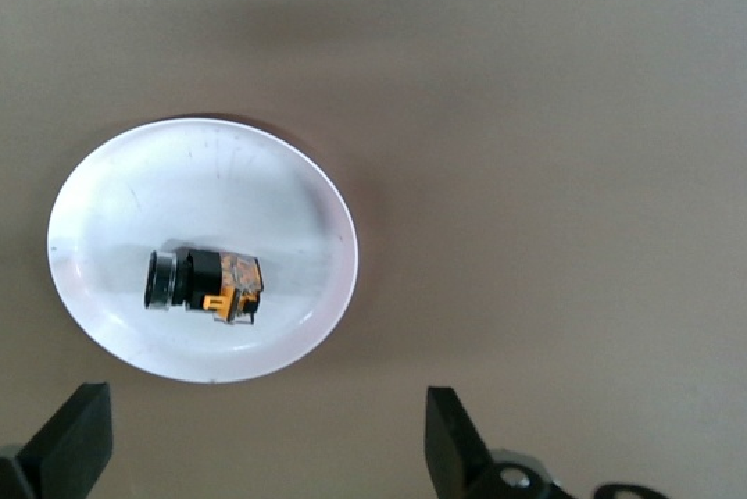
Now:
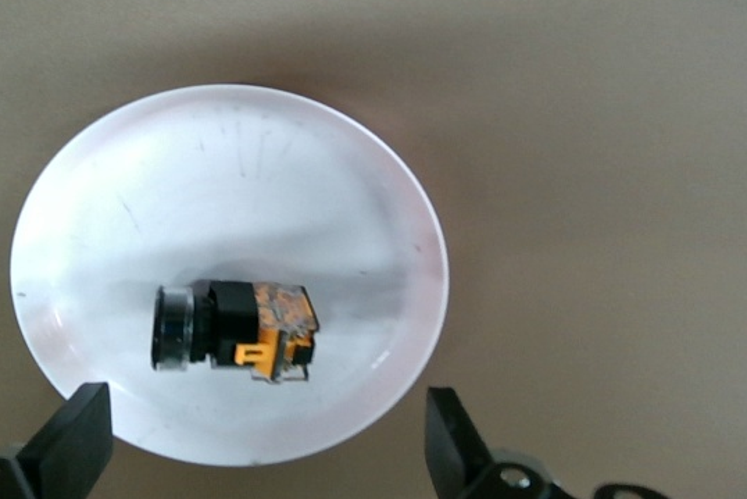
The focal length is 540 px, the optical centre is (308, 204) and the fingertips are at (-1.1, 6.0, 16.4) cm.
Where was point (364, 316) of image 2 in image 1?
[299, 282]
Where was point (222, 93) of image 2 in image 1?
[207, 122]
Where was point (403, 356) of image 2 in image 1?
[324, 313]
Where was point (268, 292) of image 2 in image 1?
[230, 260]
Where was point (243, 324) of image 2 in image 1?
[210, 282]
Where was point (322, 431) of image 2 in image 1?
[262, 362]
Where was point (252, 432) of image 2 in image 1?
[211, 359]
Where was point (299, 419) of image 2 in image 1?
[245, 351]
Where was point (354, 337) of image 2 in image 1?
[290, 296]
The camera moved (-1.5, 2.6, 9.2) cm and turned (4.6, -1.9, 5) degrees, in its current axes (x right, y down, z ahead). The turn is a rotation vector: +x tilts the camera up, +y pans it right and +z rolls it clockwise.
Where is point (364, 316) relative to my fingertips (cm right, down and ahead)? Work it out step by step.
Match in image 1: (299, 282)
Lens distortion: small
With the camera's turn undone = (299, 282) rotated by (-4.6, 1.9, -5) degrees = (326, 327)
Shift in x = 326 - 364 = -38 px
Pixels from centre = 326 - 308 = 18 px
Depth = (focal length · move right - pixels from centre · move ahead) / shift = (540 · (-1.5) - 18 · 9.2) / (-38) = (-810 - 165.6) / (-38) = -975.6 / (-38) = 25.7 cm
Right of the camera = (x - centre x) · depth / focal length = (364 - 308) · 25.7 / 540 = 2.7 cm
Down from the camera = (y - centre y) · depth / focal length = (316 - 204) · 25.7 / 540 = 5.3 cm
From the fingertips = (right, down, depth) - fingertips = (2.7, 5.3, 25.7) - (-1.1, 6.0, 16.4) = (3.8, -0.7, 9.3) cm
Would closing now pinch that exact spot? no
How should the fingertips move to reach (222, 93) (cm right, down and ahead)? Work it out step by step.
Match in image 1: (207, 122)
Lens distortion: small
With the camera's turn undone = (207, 122) rotated by (-4.6, 1.9, -5) degrees = (221, 174)
Shift in y = 174 - 93 = 81 px
Pixels from centre = 174 - 204 = -30 px
Depth = (focal length · move down - pixels from centre · move ahead) / shift = (540 · 2.6 - (-30) · 9.2) / 81 = (1404 - (-276)) / 81 = 1680 / 81 = 20.7 cm
Right of the camera = (x - centre x) · depth / focal length = (222 - 308) · 20.7 / 540 = -3.3 cm
Down from the camera = (y - centre y) · depth / focal length = (93 - 204) · 20.7 / 540 = -4.3 cm
From the fingertips = (right, down, depth) - fingertips = (-3.3, -4.3, 20.7) - (-1.1, 6.0, 16.4) = (-2.2, -10.3, 4.3) cm
Would closing now pinch that exact spot? no
